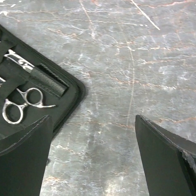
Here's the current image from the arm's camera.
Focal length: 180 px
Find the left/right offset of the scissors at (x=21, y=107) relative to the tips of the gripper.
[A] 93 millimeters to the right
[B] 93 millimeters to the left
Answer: B
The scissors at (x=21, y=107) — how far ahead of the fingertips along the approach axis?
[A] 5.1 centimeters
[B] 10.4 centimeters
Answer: A
